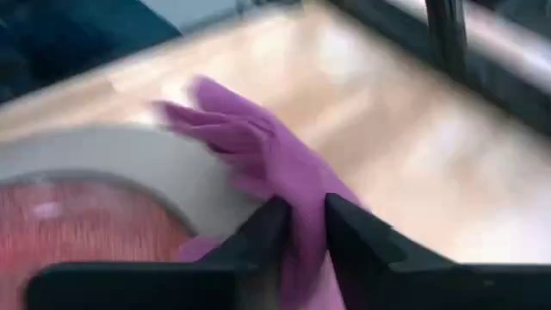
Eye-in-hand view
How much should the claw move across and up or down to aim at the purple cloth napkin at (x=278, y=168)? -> left: 10 mm, up: 15 mm
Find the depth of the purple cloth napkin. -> approx. 104 mm
